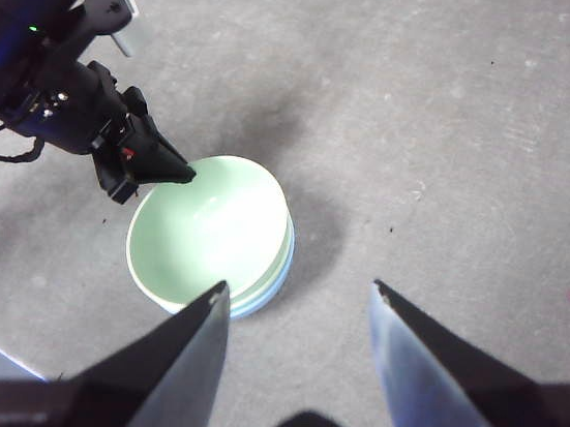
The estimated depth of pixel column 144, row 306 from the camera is 449 mm.
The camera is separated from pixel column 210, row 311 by 108 mm.
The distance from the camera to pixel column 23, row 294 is 481 mm.
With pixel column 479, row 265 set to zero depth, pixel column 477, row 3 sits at 154 mm.
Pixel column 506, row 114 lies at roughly 476 mm from the camera.
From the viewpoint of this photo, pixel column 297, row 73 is 563 mm away.
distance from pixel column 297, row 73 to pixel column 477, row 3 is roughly 238 mm
